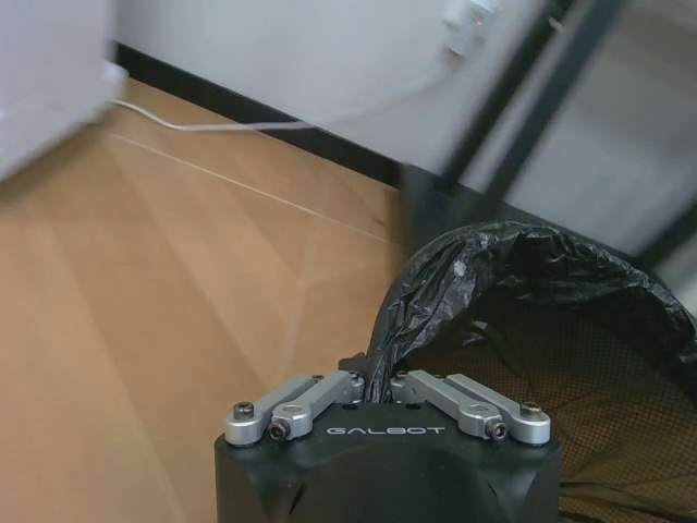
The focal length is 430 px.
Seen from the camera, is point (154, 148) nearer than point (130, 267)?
No

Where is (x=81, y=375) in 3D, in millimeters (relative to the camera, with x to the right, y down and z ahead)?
(-269, 110, 426)

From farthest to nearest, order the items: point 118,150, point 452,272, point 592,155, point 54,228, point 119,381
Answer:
1. point 592,155
2. point 118,150
3. point 54,228
4. point 119,381
5. point 452,272

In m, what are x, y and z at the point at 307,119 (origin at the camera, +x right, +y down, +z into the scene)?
(-0.092, -0.318, 0.933)

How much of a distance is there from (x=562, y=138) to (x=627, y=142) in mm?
140

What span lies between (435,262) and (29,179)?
24.44 inches

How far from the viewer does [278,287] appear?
62.8 centimetres

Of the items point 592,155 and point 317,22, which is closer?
point 317,22

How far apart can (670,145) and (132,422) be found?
1108 mm

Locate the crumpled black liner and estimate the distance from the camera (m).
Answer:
[512,263], 0.248 m

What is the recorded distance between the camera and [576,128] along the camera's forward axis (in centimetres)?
90.6

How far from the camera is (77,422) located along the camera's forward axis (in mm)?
395

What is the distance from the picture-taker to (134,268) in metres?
0.548

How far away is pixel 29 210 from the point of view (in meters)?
0.547

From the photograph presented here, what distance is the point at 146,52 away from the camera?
0.873m

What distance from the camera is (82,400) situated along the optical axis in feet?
1.342

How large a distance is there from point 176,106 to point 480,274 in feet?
2.793

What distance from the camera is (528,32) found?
2.269ft
